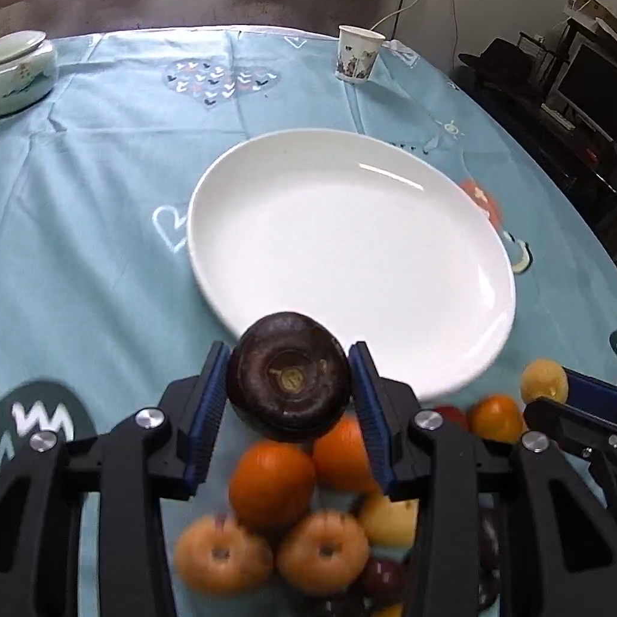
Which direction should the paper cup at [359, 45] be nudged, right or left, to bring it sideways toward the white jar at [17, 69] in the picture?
left
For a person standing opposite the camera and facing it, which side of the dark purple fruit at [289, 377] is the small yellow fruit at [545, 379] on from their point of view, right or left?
left
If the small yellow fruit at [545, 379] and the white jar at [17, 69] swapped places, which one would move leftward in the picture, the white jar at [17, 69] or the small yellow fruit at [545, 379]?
the small yellow fruit
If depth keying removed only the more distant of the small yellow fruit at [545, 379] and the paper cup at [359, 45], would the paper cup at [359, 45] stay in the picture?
no
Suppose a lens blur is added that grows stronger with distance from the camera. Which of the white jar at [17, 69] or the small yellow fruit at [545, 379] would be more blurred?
the white jar
